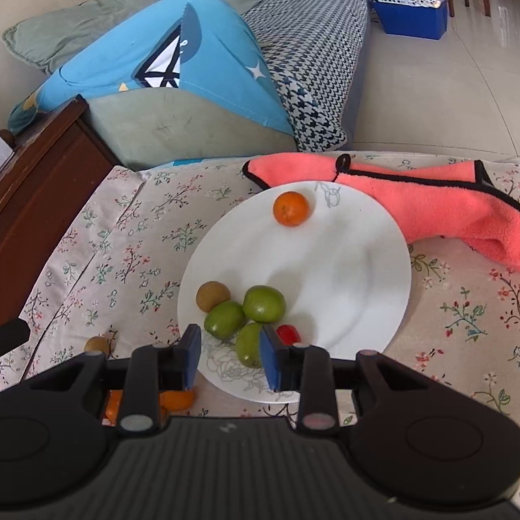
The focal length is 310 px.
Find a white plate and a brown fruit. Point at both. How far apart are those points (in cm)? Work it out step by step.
White plate: at (356, 271), depth ≈ 22.8 cm
Brown fruit: at (212, 296), depth ≈ 25.6 cm
Offset in the image plane ≈ 11.5 cm
Depth offset = 25.6 − 22.8 = 2.8 cm
Straight-line distance = √(offset in the image plane² + depth offset²) = √(11.5² + 2.8²) = 11.8 cm
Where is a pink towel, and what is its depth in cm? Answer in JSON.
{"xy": [439, 204], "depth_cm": 19.0}
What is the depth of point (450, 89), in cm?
74.6
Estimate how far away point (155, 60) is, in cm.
31.6
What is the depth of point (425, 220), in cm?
19.9
